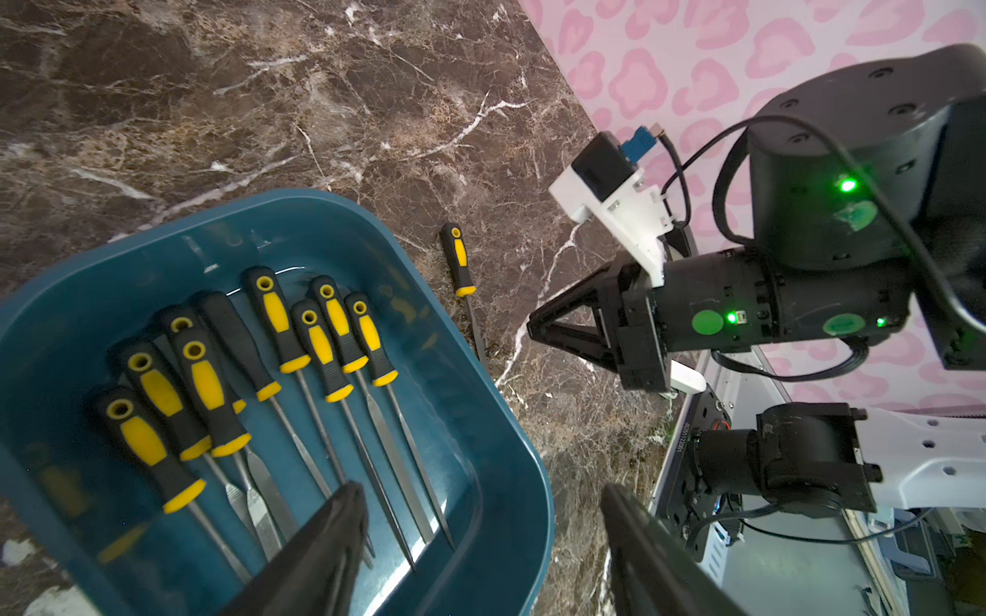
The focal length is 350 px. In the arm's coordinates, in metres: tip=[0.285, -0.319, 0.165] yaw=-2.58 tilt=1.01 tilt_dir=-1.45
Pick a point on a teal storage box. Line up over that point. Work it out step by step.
Teal storage box: at (534, 469)
Going straight down, the gripper lands at: (344, 481)
Offset right in the image ≈ 0.096 m
Offset up in the image ≈ 0.006 m
Image right, in the arm's axes = (cos(yaw), sin(yaw)) = (cos(-2.58), sin(-2.58)) = (-0.846, -0.533)
Image up, in the arm's axes = (-sin(yaw), cos(yaw)) = (0.533, -0.846)
Move = offset right · image right + offset up · image up = 0.096 · (-0.846, -0.533) + 0.006 · (0.533, -0.846) = (-0.078, -0.056) m
Goal = tip + move = (0.285, -0.319) + (-0.078, -0.056) = (0.207, -0.375) m
Length of the move = √((-0.078)² + (-0.056)²) = 0.096 m
Lined up already (within 0.02 m)? 0.096 ≥ 0.02, so no
